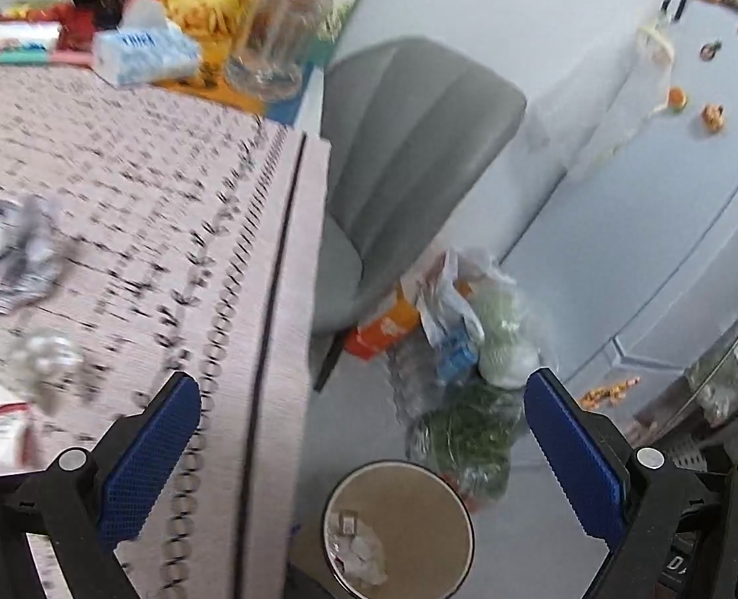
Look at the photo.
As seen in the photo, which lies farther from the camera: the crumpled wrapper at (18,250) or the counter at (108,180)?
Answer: The counter.
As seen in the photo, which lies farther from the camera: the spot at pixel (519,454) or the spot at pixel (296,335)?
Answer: The spot at pixel (519,454).
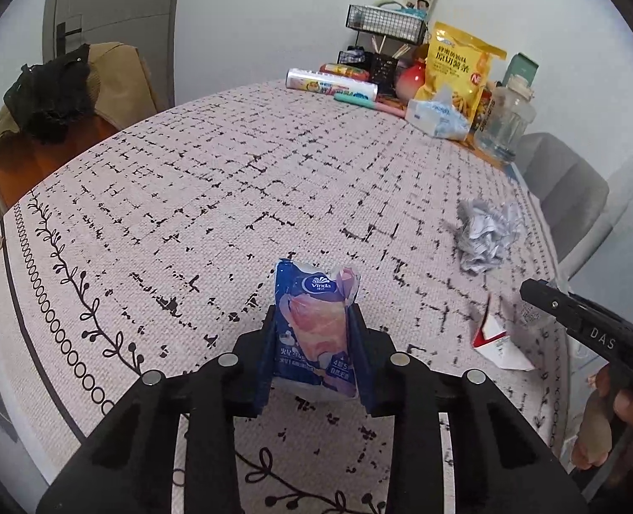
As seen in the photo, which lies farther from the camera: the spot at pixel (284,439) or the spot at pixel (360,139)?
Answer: The spot at pixel (360,139).
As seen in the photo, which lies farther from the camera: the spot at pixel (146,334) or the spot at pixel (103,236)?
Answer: The spot at pixel (103,236).
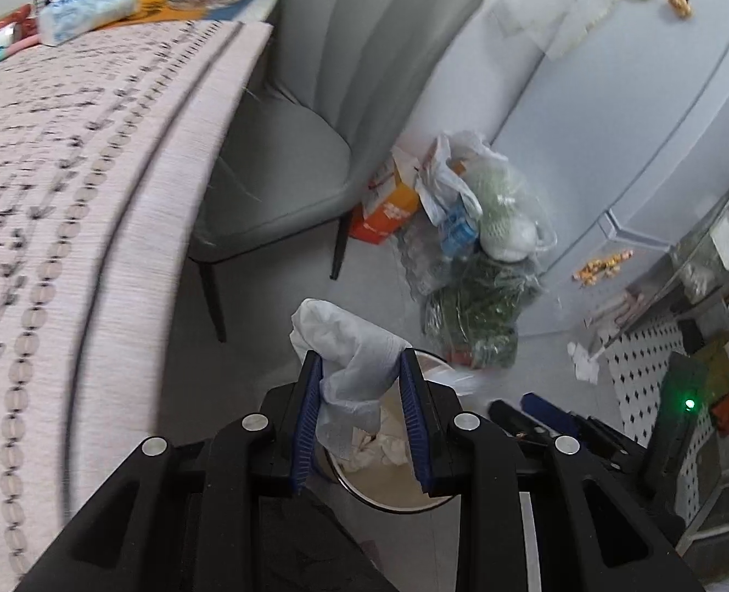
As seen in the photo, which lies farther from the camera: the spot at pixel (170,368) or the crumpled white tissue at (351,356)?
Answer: The spot at pixel (170,368).
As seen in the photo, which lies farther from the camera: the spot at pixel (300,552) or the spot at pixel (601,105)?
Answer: The spot at pixel (601,105).
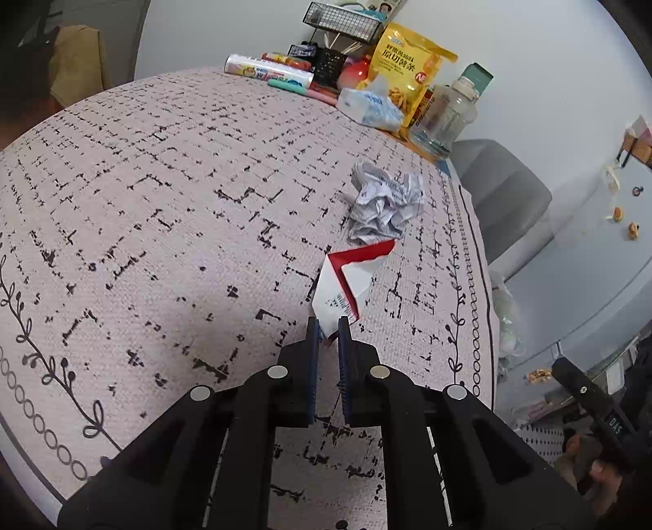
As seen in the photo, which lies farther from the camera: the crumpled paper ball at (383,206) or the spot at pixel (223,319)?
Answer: The crumpled paper ball at (383,206).
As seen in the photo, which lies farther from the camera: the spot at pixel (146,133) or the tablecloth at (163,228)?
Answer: The spot at pixel (146,133).
